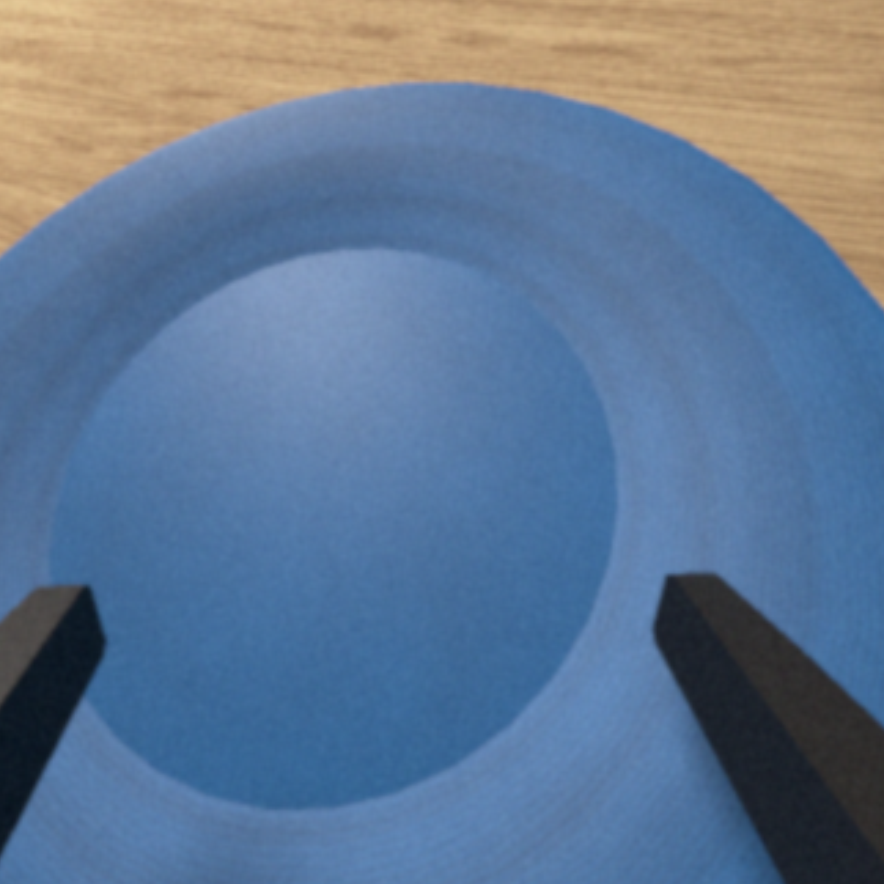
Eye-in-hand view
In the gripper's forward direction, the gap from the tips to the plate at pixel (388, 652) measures 1.5 cm.
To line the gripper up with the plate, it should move 0.1 cm right and 2.7 cm down.
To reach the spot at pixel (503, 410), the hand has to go right.
